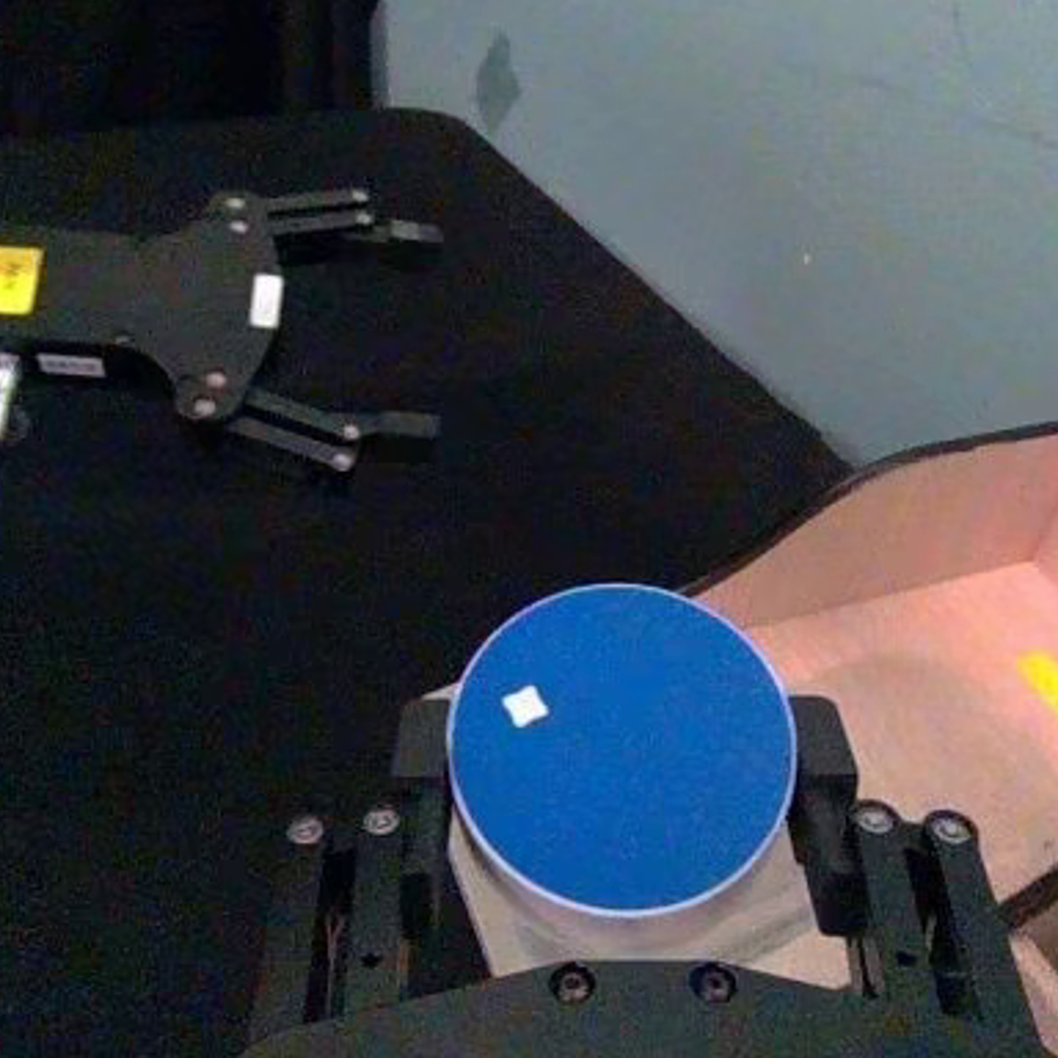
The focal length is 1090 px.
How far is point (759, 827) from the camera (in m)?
0.14
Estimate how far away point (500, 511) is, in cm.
47.7
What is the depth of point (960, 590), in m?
0.34
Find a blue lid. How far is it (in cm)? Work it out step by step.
Position in the image: (621, 734)
Edge pixels: (450, 750), (794, 750)
Span in the image = 794 - 450 = 344 px
Actual span: about 4.6 cm
Distance = focal length * actual span / span in the image = 1090 * 4.6 / 344 = 14.6 cm
